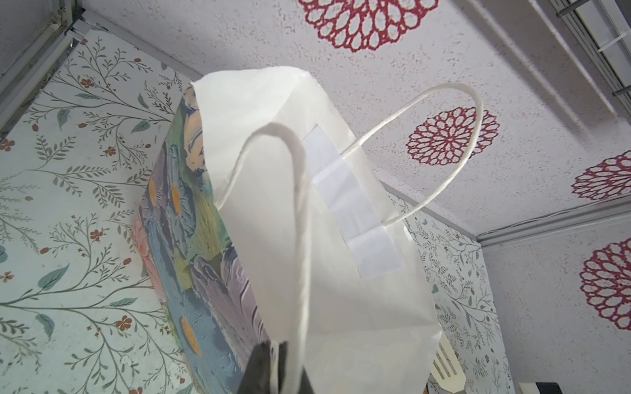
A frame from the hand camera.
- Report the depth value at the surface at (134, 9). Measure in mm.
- About 416 millimeters
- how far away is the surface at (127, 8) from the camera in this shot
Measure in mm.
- About 416 millimeters
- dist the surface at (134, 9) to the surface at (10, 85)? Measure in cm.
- About 21.5 centimeters
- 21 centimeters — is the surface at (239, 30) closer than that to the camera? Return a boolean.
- False
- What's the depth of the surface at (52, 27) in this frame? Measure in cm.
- About 37.5 centimeters
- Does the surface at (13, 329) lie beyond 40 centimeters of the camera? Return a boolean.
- False
